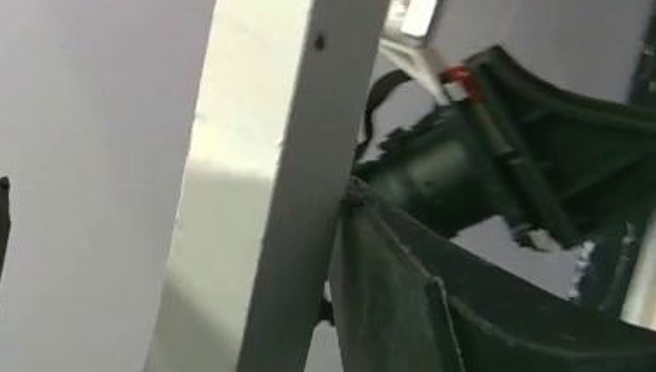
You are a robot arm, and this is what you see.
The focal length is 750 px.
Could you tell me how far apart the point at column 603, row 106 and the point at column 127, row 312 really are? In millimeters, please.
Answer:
Approx. 522 mm
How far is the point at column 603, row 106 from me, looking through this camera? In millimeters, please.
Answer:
Approx. 393 mm
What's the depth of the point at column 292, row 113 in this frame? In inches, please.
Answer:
Approx. 4.7 in
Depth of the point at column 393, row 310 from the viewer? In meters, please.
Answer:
Approx. 0.104 m
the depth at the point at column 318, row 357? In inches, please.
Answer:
Approx. 31.6 in
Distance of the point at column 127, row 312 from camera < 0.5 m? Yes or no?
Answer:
No
